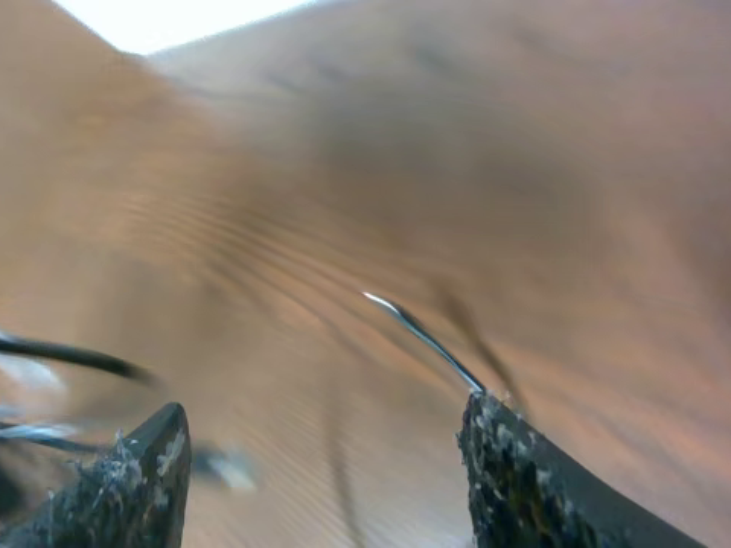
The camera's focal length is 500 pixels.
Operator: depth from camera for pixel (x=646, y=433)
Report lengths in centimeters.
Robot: 21.7 cm.
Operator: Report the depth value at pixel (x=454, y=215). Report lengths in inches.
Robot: Pixel (x=454, y=215) sits about 12.4 in away.
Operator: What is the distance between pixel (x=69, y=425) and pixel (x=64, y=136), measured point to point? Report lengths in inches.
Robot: That's roughly 23.4 in.
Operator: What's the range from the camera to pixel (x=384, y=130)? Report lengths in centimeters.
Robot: The camera is 38.3 cm from pixel (x=384, y=130).
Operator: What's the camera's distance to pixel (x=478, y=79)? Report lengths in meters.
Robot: 0.348 m, roughly.
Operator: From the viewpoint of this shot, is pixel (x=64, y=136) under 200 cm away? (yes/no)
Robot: Yes
